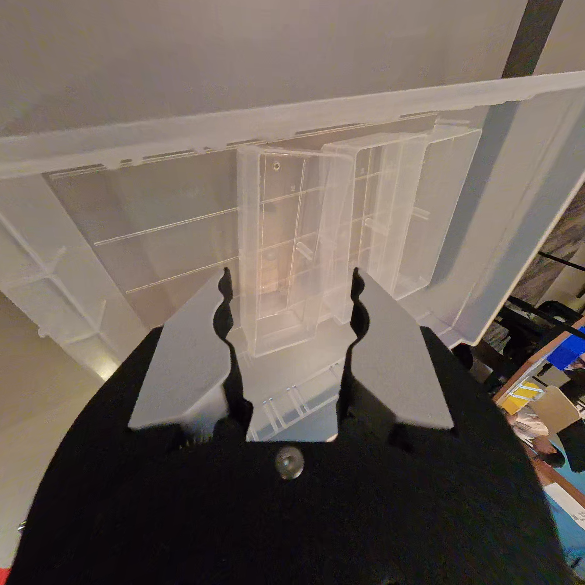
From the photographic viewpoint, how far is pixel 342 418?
19.9 centimetres

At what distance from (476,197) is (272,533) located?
0.338 metres

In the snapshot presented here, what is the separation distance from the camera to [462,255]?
0.272 metres

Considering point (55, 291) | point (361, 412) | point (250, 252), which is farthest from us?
point (250, 252)

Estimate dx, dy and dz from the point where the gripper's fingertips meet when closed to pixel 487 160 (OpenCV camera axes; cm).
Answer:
(19.6, -11.8, 9.5)

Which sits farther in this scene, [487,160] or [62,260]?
[487,160]

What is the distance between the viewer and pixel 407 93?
0.222ft

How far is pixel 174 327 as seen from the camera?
3.49 inches

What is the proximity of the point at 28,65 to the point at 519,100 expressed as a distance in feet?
0.617

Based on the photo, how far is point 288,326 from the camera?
0.247m

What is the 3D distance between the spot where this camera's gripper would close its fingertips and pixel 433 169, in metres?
0.183

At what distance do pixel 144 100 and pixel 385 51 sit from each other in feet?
0.481

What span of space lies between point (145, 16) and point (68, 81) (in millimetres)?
41

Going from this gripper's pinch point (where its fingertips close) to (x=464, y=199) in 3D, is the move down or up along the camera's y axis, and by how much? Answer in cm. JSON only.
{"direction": "up", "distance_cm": 8.7}

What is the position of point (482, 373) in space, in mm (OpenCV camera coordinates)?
(1869, 791, 2410)

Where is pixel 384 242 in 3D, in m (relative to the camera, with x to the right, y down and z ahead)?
(0.091, -0.050, 0.245)

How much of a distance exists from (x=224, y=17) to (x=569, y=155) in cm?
20.7

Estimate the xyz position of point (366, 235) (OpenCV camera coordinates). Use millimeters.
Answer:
(69, -53, 229)

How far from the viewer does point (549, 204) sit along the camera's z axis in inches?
6.48

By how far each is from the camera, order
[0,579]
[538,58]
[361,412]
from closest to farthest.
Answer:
[361,412]
[538,58]
[0,579]

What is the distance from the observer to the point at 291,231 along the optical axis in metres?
0.190

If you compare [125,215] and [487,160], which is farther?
[487,160]

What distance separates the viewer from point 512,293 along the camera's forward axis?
10.070ft

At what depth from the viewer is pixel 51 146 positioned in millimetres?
54

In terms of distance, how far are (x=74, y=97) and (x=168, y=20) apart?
52 millimetres

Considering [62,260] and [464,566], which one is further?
[62,260]

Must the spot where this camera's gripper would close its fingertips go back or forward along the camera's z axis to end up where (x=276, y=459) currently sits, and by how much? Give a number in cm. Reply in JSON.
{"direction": "back", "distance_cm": 10.2}
